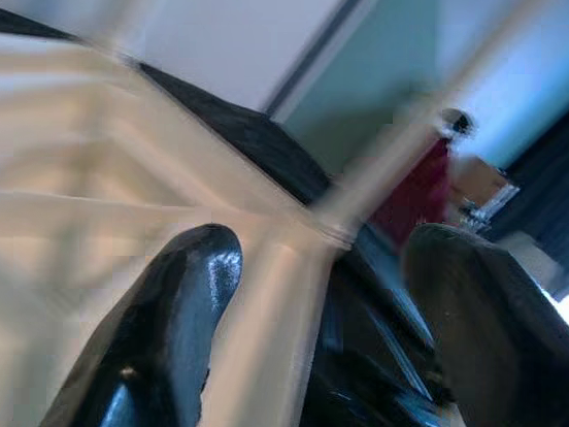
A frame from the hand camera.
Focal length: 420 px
Check whether the distance from the camera to the spot at pixel [301, 87] exceeds 40 cm.
Answer: Yes
So how much further back is the spot at pixel [113, 101] than the spot at pixel [449, 273], then in cm? Roughly is fine. Tell me briefly.
Answer: The gap is 25 cm.
What's the camera's distance to the spot at pixel [228, 298] in cm? Roughly is fine. Tell me briefly.
Answer: That's 10 cm.
Estimate depth: the spot at pixel [538, 289]. In cm, please. Roughly is fine. Tell me briefly.
Answer: It's 7 cm away.
Estimate depth: the spot at pixel [105, 92]. In cm, please. Roughly is fine. Tell me briefly.
Answer: Maybe 33 cm.
Guess how far the spot at pixel [71, 143] is from the lens. In cm, please. Roughly is fine. Tell me briefly.
Answer: Roughly 28 cm from the viewpoint.
